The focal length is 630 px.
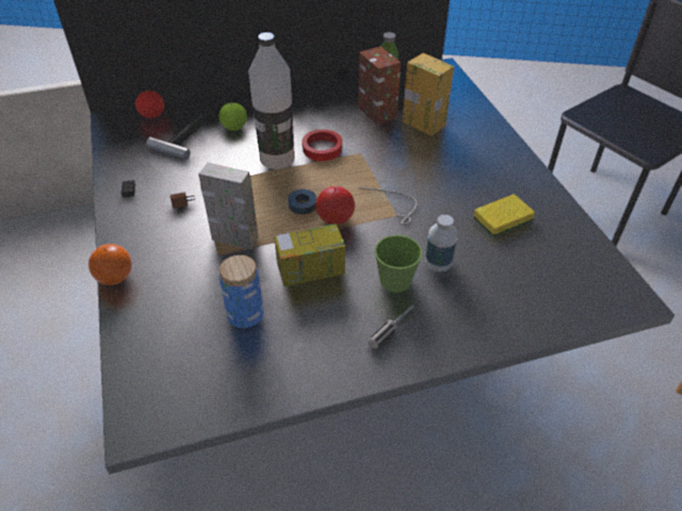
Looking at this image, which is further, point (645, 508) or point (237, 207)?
point (645, 508)

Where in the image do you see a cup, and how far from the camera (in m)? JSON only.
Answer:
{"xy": [396, 257], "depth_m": 1.239}

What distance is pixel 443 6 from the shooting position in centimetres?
183.6

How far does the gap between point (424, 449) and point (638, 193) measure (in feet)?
4.20

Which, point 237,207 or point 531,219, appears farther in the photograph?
point 531,219

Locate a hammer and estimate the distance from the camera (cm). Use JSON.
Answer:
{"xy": [190, 129], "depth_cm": 156.4}

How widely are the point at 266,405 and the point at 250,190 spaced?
1.382 ft

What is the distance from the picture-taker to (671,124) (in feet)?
8.08

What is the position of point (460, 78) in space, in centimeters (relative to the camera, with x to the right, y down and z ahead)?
(34.1, -50.5, 178.0)

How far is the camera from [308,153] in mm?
1507

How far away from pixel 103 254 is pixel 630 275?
103.0 cm

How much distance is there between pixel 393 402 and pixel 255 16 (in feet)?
4.22

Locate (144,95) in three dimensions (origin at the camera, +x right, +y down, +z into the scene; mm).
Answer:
(-502, -409, 1596)

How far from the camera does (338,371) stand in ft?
3.58

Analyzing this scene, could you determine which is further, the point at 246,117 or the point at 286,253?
the point at 246,117

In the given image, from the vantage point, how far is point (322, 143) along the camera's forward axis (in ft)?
5.12

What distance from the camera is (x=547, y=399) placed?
2121 millimetres

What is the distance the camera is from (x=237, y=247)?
1.30 metres

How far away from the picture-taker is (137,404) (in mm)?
1045
